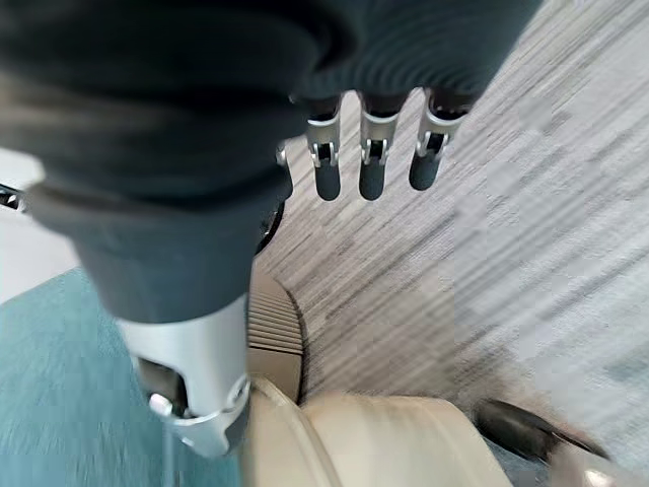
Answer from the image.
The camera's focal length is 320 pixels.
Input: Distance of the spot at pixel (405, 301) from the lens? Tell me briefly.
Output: I'd say 646 mm.
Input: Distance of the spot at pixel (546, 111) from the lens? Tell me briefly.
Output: I'd say 606 mm.
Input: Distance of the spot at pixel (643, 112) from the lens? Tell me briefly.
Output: I'd say 515 mm.
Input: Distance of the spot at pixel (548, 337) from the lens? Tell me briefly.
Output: I'd say 498 mm.
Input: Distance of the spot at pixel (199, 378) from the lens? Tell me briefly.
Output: I'd say 66 mm.
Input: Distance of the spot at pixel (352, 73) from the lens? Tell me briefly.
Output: I'd say 71 mm.
